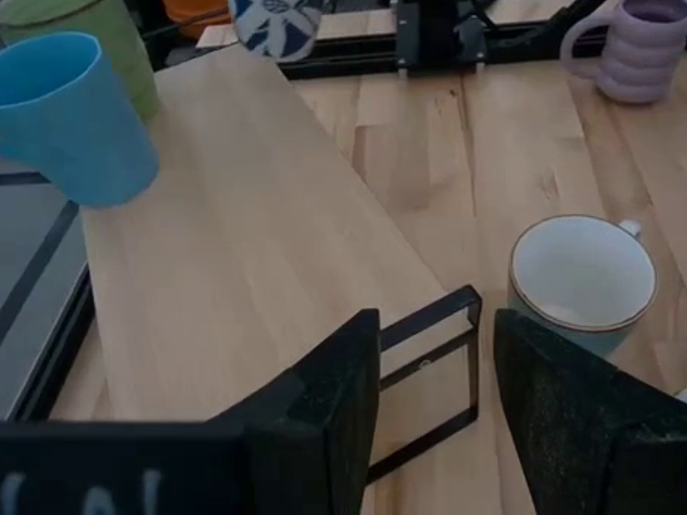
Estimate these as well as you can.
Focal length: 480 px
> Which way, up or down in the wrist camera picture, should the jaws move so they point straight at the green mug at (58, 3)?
up
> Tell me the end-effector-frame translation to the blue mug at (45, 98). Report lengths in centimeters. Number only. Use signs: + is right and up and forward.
-22, 4, 20
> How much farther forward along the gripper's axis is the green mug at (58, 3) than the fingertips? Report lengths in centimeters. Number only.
30
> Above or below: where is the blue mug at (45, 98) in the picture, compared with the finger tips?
above
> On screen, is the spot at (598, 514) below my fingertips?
yes
